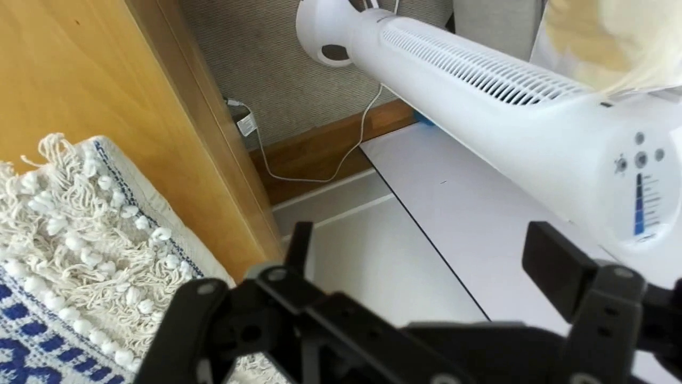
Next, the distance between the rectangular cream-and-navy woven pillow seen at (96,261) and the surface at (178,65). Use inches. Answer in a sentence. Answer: The direct distance between the rectangular cream-and-navy woven pillow seen at (96,261) and the surface at (178,65) works out to 11.2 inches.
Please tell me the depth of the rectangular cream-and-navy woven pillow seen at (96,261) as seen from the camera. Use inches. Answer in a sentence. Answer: The distance from the camera to the rectangular cream-and-navy woven pillow seen at (96,261) is 12.5 inches.
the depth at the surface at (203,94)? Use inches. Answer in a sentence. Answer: The depth at the surface at (203,94) is 25.1 inches.
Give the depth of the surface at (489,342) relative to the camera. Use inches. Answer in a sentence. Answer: The camera sees the surface at (489,342) at a depth of 3.5 inches.
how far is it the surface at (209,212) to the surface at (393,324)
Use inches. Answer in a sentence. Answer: The distance of the surface at (209,212) from the surface at (393,324) is about 23.9 inches.
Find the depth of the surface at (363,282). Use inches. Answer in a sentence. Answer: In this image, the depth of the surface at (363,282) is roughly 41.1 inches.
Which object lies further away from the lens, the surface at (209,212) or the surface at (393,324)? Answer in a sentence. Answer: Of the surface at (209,212) and the surface at (393,324), the one farther from the camera is the surface at (393,324).
